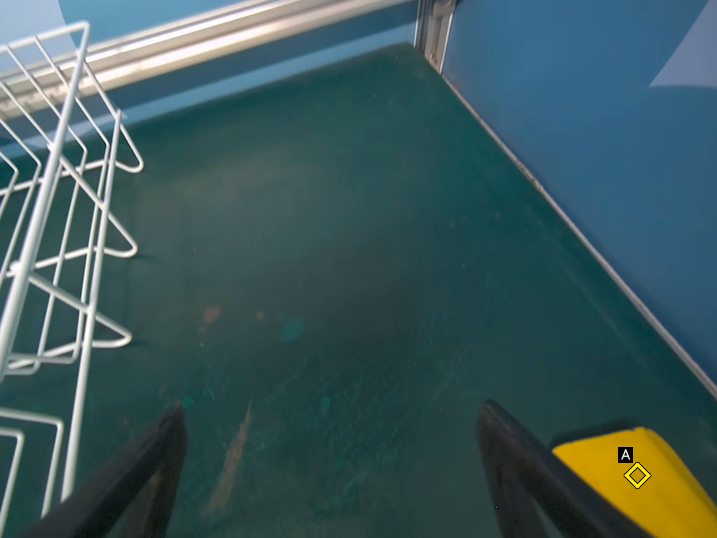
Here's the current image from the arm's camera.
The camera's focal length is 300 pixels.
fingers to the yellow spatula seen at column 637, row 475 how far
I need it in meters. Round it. Distance is 0.19 metres.
